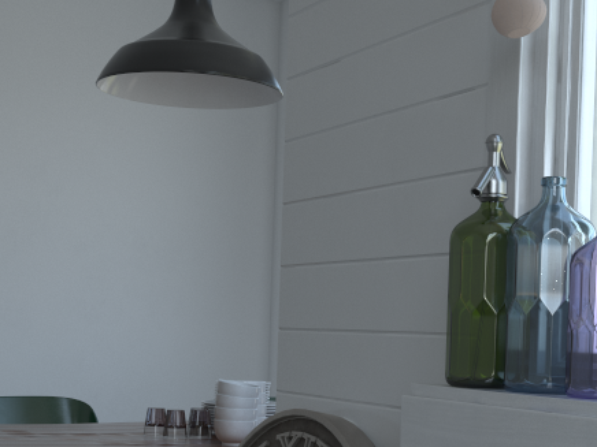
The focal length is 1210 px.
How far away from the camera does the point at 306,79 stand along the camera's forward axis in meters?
2.84

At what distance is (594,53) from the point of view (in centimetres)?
201

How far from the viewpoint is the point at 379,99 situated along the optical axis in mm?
2517

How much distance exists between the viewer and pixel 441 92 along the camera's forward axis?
2303 millimetres

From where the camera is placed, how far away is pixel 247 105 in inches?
182

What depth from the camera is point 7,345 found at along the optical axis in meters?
7.82

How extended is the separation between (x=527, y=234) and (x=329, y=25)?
588 centimetres

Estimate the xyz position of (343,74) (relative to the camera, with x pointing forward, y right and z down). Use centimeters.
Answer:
(267, 10, -32)

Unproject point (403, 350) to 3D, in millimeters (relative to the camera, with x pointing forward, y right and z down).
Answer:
(2357, 205, 249)

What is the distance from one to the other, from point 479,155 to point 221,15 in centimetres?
662

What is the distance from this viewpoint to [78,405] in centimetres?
526

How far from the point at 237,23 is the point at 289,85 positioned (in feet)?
19.2

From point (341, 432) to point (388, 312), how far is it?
259mm

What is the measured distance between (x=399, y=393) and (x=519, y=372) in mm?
5583

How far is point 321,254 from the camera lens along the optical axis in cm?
271

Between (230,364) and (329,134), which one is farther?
(230,364)

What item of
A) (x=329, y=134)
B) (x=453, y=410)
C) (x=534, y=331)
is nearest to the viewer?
(x=453, y=410)

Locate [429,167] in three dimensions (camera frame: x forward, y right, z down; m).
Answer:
(2.32, 0.25, -0.11)

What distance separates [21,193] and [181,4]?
12.7 ft

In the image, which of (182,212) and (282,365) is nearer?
(282,365)

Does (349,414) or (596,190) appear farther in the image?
(349,414)

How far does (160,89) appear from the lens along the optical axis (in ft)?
15.2

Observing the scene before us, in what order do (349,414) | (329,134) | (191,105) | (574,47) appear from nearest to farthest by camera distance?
(574,47), (349,414), (329,134), (191,105)
